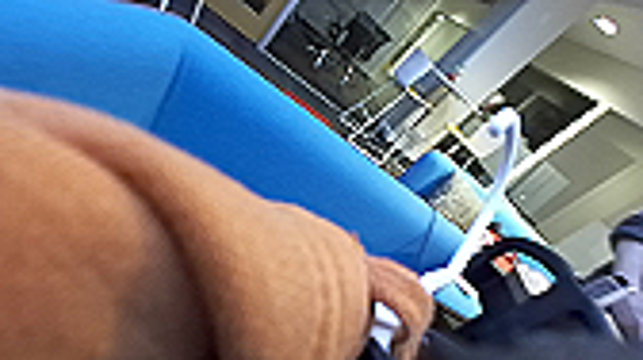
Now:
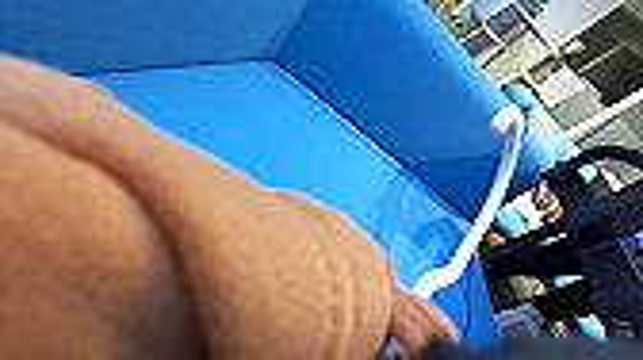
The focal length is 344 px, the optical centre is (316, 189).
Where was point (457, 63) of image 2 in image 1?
[341, 164]
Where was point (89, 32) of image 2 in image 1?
out of view
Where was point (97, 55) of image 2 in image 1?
out of view
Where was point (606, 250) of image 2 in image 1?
out of view
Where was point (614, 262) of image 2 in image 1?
out of view
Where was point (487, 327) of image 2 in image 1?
out of view
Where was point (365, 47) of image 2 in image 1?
[233, 158]
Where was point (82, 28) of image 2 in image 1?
out of view
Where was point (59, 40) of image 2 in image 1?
out of view
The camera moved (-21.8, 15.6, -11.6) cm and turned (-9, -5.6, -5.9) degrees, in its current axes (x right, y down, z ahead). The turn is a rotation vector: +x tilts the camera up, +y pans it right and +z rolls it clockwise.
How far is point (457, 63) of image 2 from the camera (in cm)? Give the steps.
Match in image 1: (341, 164)
Lens distortion: small
With the camera's turn undone = (341, 164) rotated by (9, 5.6, 5.9) degrees = (382, 113)
Shift in x = 382 - 457 = -75 px
Pixels from centre = 382 - 316 = 66 px
Depth = (focal length * move right - pixels from centre * move ahead) / shift = (344 * (-21.8) - 66 * (-11.6)) / (-75) = (-7499.2 - (-765.6)) / (-75) = -6733.6 / (-75) = 89.8 cm
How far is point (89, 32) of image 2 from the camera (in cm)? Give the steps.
Match in image 1: out of view, so can't triangulate
Depth: about 46.7 cm
